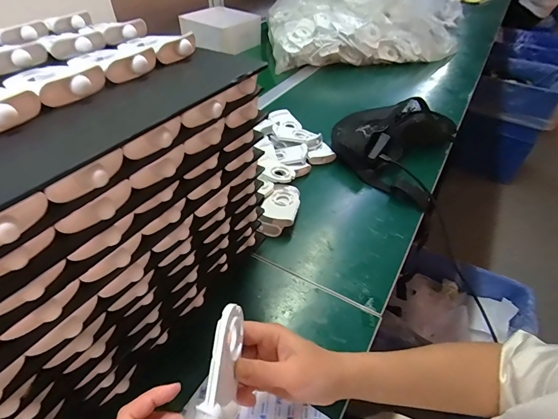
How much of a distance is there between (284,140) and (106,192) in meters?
0.490

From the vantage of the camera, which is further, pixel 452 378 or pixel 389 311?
pixel 389 311

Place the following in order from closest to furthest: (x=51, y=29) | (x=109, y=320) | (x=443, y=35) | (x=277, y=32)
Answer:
(x=109, y=320) < (x=51, y=29) < (x=277, y=32) < (x=443, y=35)

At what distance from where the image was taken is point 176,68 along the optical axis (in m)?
0.353

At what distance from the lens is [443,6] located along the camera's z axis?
213.9 cm

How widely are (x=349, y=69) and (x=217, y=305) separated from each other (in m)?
1.041

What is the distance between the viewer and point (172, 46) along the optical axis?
34.3 centimetres

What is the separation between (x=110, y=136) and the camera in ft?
1.016

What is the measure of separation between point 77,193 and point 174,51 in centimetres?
19.4

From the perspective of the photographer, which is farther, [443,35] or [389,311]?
[443,35]

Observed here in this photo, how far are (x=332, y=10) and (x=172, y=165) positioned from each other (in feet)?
3.738

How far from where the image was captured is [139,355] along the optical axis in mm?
377

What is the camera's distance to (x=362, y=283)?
47.3 cm

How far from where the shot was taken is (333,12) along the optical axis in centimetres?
116.8

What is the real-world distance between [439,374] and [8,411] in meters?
0.376

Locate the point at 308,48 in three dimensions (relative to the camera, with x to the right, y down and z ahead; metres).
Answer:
(0.097, -0.525, 1.098)

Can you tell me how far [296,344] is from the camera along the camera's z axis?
1.032ft

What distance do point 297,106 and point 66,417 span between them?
1360mm

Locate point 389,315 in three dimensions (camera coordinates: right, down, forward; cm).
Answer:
(37.6, 36.0, 114.3)

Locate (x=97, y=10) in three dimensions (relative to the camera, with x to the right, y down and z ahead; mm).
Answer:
(-738, -808, 1369)

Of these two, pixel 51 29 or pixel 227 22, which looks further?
pixel 227 22

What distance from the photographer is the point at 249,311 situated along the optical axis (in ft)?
1.441

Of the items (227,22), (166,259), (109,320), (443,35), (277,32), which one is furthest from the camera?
(443,35)
